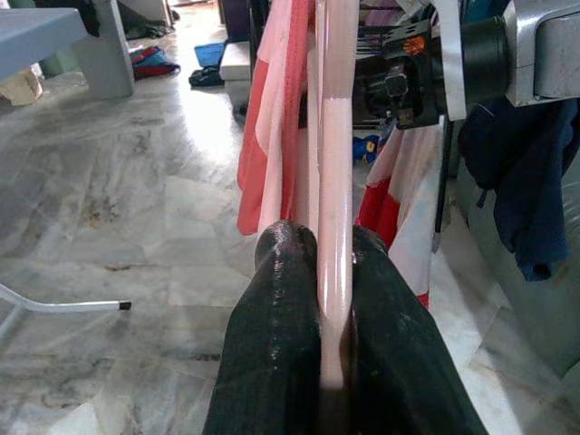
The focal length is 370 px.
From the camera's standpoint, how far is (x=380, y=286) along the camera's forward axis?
0.07 metres

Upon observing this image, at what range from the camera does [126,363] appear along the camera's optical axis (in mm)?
880

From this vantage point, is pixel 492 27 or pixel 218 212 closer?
pixel 492 27

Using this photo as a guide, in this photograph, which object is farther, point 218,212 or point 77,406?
point 218,212

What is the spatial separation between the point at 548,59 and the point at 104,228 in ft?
4.22

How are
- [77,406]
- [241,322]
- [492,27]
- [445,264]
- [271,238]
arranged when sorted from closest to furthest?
[241,322] < [271,238] < [492,27] < [77,406] < [445,264]

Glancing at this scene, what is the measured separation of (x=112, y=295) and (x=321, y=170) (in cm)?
110.0

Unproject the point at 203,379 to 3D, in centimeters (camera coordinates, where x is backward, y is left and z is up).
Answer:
(-85.2, 21.1, -37.3)

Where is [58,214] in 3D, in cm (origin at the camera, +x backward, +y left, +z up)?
(-128.6, 82.8, 1.3)

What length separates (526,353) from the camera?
0.90 metres

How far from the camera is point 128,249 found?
1.15 metres

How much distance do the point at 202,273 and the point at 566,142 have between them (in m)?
0.90

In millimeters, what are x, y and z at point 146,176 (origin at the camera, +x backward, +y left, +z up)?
(-1455, 585, 165)

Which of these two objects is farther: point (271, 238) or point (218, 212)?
point (218, 212)

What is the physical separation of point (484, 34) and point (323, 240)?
0.22m

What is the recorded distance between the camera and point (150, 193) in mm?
1372

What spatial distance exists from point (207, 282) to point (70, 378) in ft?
1.27

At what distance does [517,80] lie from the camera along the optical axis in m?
0.22

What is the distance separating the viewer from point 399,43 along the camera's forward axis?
227 mm

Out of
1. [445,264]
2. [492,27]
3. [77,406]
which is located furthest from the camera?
[445,264]

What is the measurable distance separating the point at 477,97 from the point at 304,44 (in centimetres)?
14.6

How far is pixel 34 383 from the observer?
852 millimetres

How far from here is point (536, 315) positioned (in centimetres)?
88.8
